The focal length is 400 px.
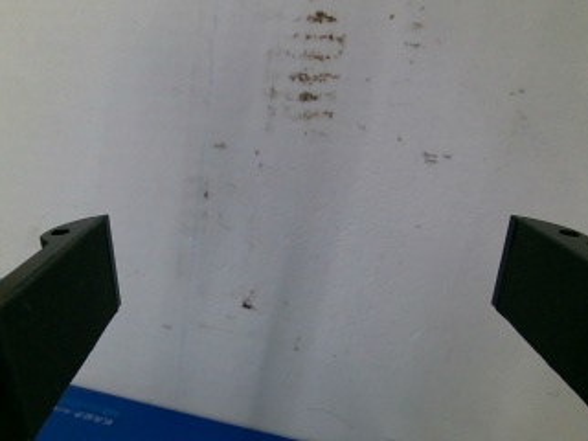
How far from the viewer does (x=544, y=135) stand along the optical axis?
9.19 inches

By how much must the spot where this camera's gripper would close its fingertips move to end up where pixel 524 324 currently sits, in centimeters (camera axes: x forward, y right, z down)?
(-2.1, 4.9, 1.6)

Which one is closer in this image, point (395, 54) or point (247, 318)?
point (395, 54)

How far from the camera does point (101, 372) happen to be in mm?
268

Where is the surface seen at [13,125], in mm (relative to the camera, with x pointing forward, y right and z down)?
(249, -184, -62)

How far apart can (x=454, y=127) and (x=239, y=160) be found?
0.417 ft

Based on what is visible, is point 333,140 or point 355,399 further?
point 355,399

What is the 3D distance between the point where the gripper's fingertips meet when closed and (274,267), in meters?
0.139

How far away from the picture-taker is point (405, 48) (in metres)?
0.231

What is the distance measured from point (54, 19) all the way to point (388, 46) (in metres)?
0.206

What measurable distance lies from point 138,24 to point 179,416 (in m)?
0.253

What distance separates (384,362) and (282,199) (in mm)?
122

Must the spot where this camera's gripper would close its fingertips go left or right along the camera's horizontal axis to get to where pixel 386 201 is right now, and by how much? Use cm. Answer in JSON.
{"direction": "right", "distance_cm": 5.2}

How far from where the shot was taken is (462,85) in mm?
232

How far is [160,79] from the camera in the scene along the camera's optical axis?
0.240m

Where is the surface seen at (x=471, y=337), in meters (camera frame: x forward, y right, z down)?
(0.251, 0.109, 0.072)

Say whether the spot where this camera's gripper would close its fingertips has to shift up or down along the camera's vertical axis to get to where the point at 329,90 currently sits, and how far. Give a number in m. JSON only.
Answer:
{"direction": "up", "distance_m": 0.083}

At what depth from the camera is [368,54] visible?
23.2 centimetres

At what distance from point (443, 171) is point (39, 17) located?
10.47 inches

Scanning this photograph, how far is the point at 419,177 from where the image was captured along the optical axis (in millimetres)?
240

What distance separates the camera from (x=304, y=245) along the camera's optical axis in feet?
0.814

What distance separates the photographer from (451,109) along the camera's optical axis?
9.21 inches

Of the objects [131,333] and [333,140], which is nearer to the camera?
[333,140]

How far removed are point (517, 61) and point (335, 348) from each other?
0.199m

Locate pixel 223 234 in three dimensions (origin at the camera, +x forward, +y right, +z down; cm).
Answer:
(25.0, -4.5, 0.9)
